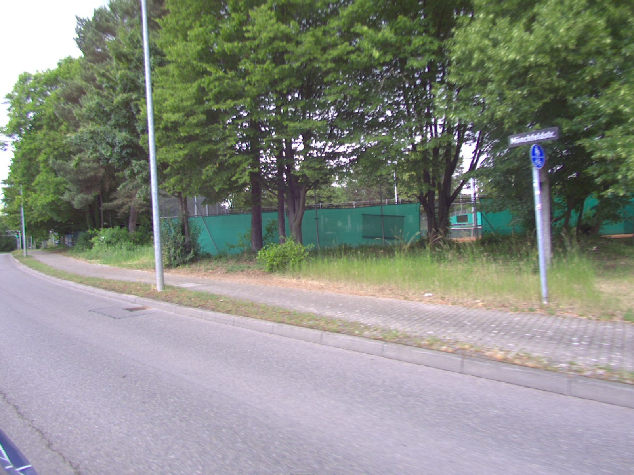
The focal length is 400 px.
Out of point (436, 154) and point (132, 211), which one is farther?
point (132, 211)

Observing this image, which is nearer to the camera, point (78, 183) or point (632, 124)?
point (632, 124)

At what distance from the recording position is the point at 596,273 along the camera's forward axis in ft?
25.2

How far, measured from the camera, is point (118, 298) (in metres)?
10.2

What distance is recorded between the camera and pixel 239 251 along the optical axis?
18.4 meters

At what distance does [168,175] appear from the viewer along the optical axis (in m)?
14.1

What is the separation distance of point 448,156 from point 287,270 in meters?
7.15

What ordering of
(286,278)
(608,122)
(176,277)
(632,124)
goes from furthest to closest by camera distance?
1. (176,277)
2. (286,278)
3. (608,122)
4. (632,124)

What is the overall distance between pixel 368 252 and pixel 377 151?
140 inches

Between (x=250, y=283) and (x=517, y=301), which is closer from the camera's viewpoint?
(x=517, y=301)

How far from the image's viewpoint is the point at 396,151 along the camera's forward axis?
12424 millimetres

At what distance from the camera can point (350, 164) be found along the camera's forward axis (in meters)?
14.1

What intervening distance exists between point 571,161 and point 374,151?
5971mm

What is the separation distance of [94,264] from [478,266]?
19762 millimetres

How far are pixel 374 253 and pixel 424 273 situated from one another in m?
5.77

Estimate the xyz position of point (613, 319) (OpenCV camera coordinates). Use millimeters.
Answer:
(4192, 1123, 5727)

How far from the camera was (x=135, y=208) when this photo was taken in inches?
1150

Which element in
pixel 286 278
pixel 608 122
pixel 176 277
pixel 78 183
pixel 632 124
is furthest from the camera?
pixel 78 183

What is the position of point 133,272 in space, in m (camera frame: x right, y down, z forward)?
(-7.53, 1.39, 15.97)

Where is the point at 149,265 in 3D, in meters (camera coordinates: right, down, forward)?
(-7.62, 1.22, 17.68)

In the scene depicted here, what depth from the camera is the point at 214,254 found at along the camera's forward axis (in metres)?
18.4

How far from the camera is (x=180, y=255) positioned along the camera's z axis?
1558 cm

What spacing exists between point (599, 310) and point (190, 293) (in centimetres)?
794
